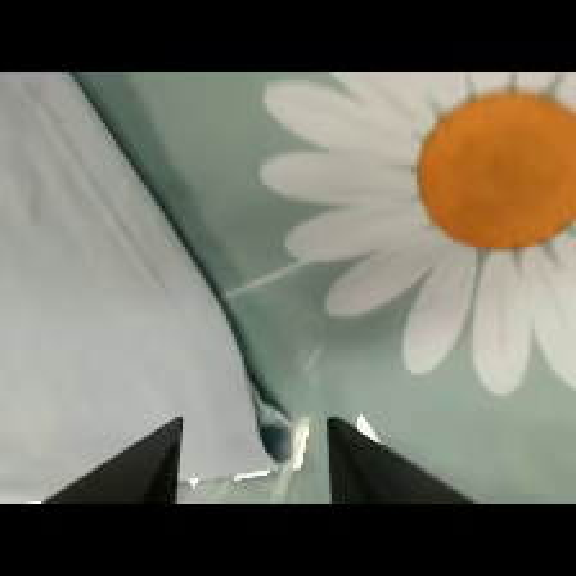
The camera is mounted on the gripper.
Say whether pixel (392, 114) is located less than 300 mm from the camera that shot this.
1. Yes 2. No
1.
Say whether pixel (338, 140) is located less than 90 mm from the camera that shot this.
1. Yes 2. No
2.
Say whether pixel (502, 428) is located less than 100 mm from the camera that shot this.
1. Yes 2. No
2.
Say whether pixel (253, 379) is located less than 100 mm from the camera that shot this.
1. No 2. Yes
1.
Say whether pixel (65, 183) is located less than 100 mm from the camera that shot this.
1. Yes 2. No
2.
